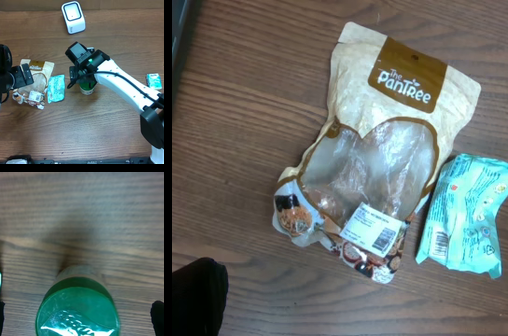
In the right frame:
Question: Which direction, left or right, aligns the end effector with the pouch at x=385, y=159?
Answer: right

Question: How far ahead of your fingertips is the pouch at x=385, y=159, counting only the way the gripper faces? Measure in cm. Leave out the unit.
Answer: 18.5

